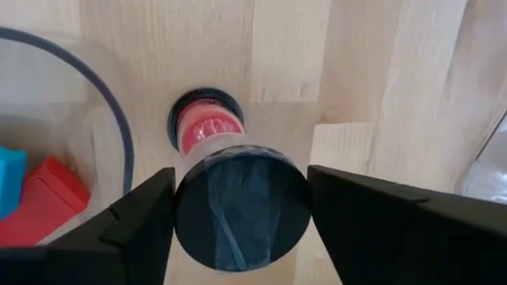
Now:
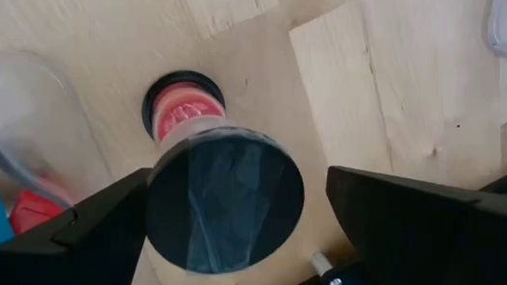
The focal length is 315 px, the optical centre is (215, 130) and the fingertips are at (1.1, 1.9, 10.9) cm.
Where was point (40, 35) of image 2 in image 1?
[125, 44]
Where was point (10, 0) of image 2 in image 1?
[116, 8]
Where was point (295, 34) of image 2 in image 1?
[319, 129]
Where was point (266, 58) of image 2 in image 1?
[289, 137]
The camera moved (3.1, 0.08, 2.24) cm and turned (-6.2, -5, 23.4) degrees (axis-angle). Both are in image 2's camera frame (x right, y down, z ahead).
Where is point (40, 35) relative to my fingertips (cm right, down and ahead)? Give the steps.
Same point in image 1: (125, 44)
Lens distortion: small
Without the rotation = (125, 44) rotated by (6.2, 5, -23.4) degrees = (118, 48)
Disparity in x = 118 - 40 = 78 px
Pixels from centre = 118 - 215 = -97 px
Depth = (focal length * move right - pixels from centre * move ahead) / disparity = (315 * 3.1 - (-97) * 2.24) / 78 = (976.5 - (-217.28)) / 78 = 1193.78 / 78 = 15.3 cm
Right of the camera = (x - centre x) * depth / focal length = (40 - 215) * 15.3 / 315 = -8.5 cm
Down from the camera = (y - centre y) * depth / focal length = (35 - 130) * 15.3 / 315 = -4.6 cm
From the fingertips = (right, down, depth) - fingertips = (-8.5, -4.6, 15.3) - (1.1, 1.9, 10.9) = (-9.6, -6.5, 4.4) cm
If I closed now, would that point be between the fingertips? no
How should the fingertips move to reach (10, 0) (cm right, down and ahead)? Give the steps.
Same point in image 1: (116, 8)
Lens distortion: small
Without the rotation = (116, 8) rotated by (6.2, 5, -23.4) degrees = (94, 18)
Disparity in x = 94 - 10 = 84 px
Pixels from centre = 94 - 215 = -121 px
Depth = (focal length * move right - pixels from centre * move ahead) / disparity = (315 * 3.1 - (-121) * 2.24) / 84 = (976.5 - (-271.04)) / 84 = 1247.54 / 84 = 14.9 cm
Right of the camera = (x - centre x) * depth / focal length = (10 - 215) * 14.9 / 315 = -9.7 cm
Down from the camera = (y - centre y) * depth / focal length = (0 - 130) * 14.9 / 315 = -6.1 cm
From the fingertips = (right, down, depth) - fingertips = (-9.7, -6.1, 14.9) - (1.1, 1.9, 10.9) = (-10.8, -8.0, 4.0) cm
If I closed now, would that point be between the fingertips? no
